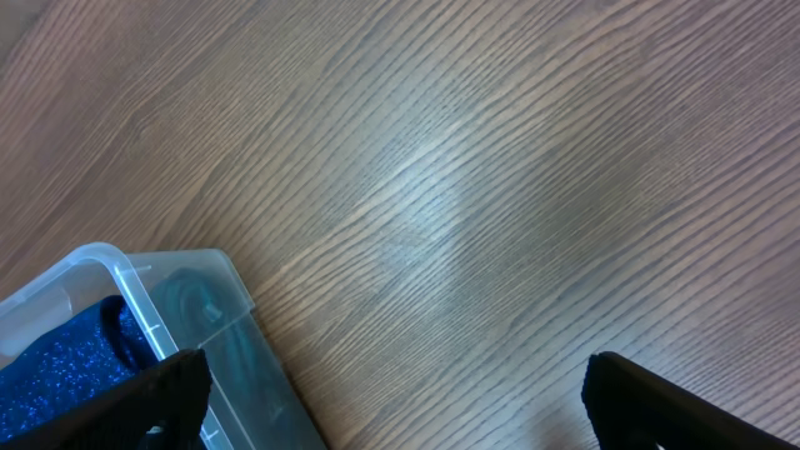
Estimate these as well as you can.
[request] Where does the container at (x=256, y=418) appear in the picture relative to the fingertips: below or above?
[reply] below
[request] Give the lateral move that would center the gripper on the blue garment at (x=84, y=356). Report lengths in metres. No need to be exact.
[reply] left by 0.25 m
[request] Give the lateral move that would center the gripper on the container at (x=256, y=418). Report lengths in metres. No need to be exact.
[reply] left by 0.12 m
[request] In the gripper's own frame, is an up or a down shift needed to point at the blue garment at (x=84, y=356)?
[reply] down
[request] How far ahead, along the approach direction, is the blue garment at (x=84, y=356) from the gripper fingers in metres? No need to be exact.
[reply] 0.17 m
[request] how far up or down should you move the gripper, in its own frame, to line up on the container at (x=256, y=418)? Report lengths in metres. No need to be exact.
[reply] down by 0.23 m
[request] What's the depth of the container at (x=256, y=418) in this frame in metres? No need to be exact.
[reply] 0.35 m
